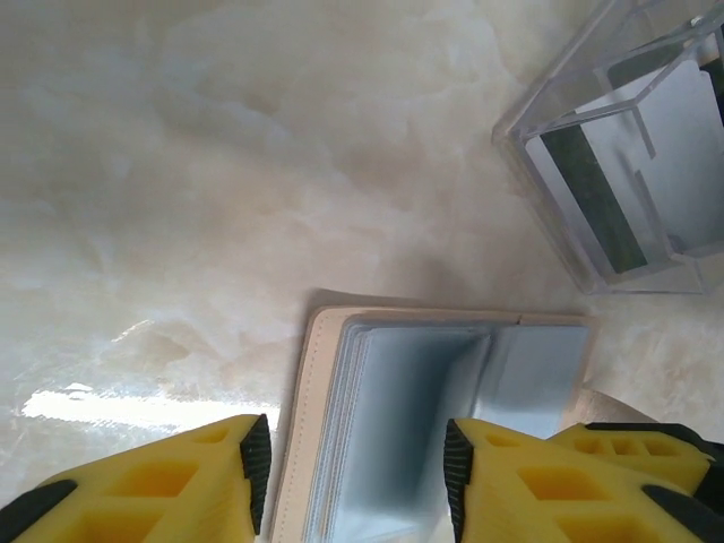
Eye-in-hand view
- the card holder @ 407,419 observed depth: 18 cm
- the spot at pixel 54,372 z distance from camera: 12 cm
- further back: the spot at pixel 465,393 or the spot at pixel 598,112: the spot at pixel 465,393
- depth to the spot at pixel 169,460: 7 cm
